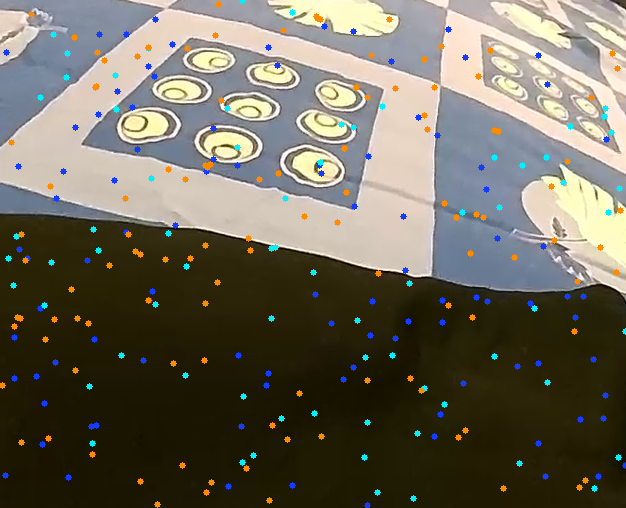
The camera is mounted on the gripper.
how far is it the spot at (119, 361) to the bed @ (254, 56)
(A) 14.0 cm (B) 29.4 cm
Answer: (B)
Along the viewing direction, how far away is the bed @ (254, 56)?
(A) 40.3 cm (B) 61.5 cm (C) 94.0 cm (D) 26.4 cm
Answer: (A)
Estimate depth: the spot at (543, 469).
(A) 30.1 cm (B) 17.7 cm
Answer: (B)
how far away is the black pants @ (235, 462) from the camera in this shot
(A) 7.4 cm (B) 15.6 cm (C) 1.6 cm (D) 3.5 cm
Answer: (B)
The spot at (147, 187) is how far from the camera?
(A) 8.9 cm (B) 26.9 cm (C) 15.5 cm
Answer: (B)
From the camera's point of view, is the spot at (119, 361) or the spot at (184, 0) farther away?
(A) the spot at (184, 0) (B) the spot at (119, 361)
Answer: (A)
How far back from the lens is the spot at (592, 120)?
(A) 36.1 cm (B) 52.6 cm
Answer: (B)
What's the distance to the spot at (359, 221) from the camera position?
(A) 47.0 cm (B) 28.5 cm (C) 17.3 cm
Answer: (B)
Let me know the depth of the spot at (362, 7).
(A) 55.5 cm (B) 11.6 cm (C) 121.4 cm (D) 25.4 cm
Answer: (A)
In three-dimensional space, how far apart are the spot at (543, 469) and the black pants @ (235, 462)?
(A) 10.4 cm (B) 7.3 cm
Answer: (A)
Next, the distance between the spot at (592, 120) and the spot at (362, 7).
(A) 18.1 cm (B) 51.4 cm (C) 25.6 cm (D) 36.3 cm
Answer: (C)
